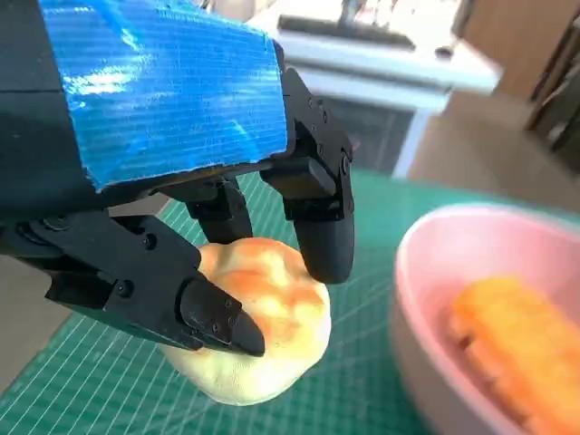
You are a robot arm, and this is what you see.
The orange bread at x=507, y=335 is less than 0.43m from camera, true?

yes

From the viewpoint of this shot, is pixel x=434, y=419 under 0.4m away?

yes

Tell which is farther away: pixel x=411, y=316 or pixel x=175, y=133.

pixel x=411, y=316

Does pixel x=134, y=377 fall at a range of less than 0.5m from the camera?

yes

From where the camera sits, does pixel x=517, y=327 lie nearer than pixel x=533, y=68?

yes

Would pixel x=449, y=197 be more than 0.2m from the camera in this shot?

yes

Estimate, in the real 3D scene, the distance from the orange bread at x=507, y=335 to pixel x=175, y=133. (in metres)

0.237

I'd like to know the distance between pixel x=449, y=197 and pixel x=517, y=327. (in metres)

0.274

